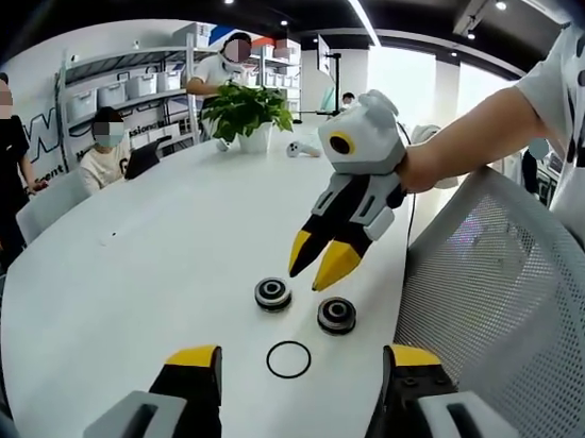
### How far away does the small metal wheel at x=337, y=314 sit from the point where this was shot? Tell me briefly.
230 mm from the camera.

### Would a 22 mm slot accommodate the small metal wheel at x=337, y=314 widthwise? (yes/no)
no

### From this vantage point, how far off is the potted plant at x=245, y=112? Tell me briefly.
The potted plant at x=245, y=112 sits about 694 mm away.

